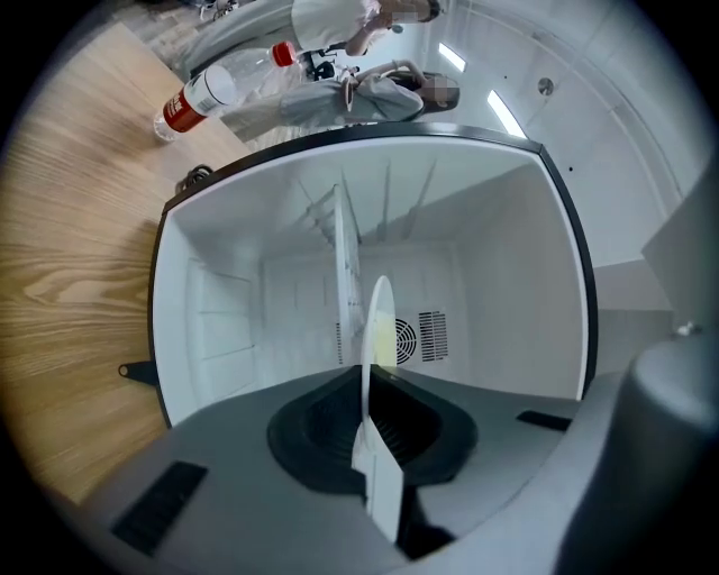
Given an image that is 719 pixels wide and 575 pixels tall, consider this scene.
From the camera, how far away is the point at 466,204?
17.4cm

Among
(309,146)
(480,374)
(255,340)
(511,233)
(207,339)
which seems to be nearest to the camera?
(309,146)

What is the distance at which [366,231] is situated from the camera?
242 millimetres

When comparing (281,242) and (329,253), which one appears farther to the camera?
(329,253)

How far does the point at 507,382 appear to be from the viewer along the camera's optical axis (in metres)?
0.15

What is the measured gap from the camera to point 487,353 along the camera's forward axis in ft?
0.68

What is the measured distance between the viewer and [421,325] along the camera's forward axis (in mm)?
275

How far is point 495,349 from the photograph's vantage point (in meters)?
0.19

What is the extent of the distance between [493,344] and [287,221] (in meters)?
0.32

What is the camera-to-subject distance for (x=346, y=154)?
11.1 cm

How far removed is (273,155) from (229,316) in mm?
228

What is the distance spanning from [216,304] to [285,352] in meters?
0.14

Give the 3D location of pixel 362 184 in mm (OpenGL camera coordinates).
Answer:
(1, 95, -146)

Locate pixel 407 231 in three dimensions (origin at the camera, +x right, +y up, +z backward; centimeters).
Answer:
(6.9, 8.1, -24.6)

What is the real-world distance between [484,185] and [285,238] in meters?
0.26

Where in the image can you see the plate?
[376, 338]

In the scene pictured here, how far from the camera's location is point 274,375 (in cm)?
27.5

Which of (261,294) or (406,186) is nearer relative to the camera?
(406,186)
